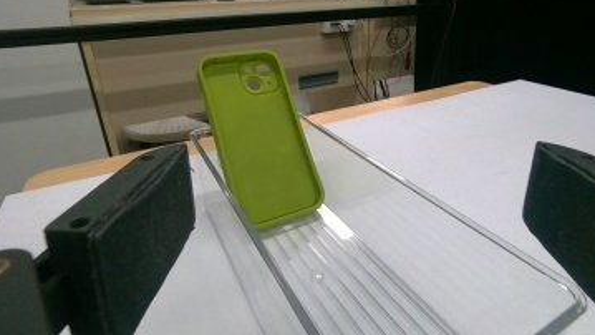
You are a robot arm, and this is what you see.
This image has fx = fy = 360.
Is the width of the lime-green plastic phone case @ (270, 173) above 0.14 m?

No

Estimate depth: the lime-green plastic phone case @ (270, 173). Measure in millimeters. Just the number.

305

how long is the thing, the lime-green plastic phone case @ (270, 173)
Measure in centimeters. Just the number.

15.2

